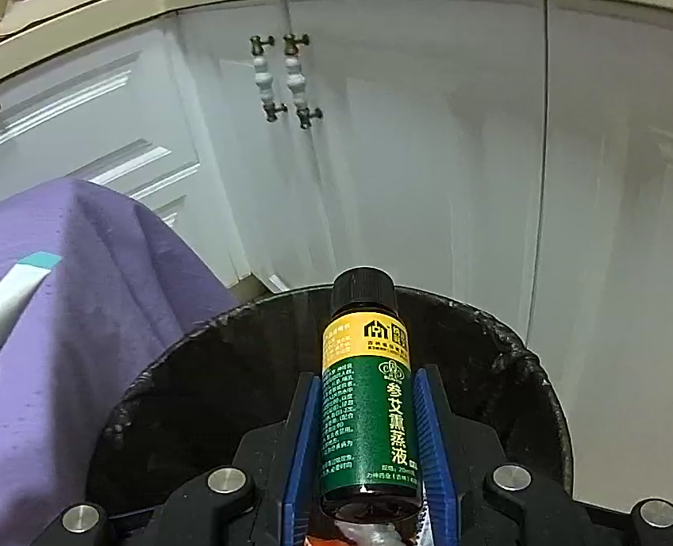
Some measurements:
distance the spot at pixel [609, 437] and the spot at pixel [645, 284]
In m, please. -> 0.191 metres
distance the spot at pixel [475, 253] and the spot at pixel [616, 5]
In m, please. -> 0.284 metres
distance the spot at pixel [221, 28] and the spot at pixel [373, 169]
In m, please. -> 0.363 metres
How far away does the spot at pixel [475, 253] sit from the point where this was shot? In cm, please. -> 47.1 centimetres
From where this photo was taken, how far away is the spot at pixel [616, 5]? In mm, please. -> 227 millimetres
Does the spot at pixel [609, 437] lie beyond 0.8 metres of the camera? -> no
